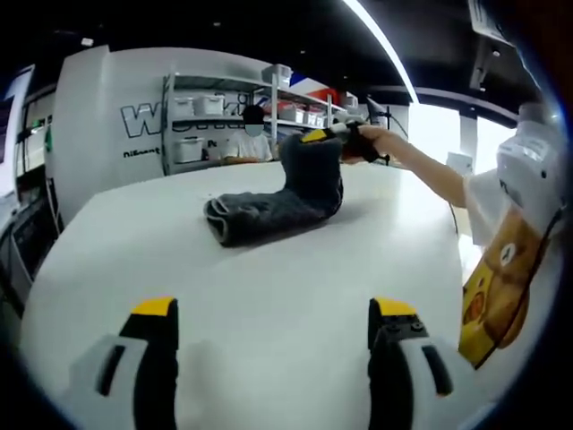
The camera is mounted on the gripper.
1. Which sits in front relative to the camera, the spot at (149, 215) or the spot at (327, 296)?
spot at (327, 296)
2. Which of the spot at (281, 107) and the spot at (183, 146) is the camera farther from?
spot at (281, 107)
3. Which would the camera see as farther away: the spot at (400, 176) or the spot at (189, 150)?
spot at (189, 150)
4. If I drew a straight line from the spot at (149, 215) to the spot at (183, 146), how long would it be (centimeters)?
209.5
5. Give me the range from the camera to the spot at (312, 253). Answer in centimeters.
26.3
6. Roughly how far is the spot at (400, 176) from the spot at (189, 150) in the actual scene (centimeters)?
232.5
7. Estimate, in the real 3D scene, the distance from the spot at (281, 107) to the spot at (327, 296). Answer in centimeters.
355.6
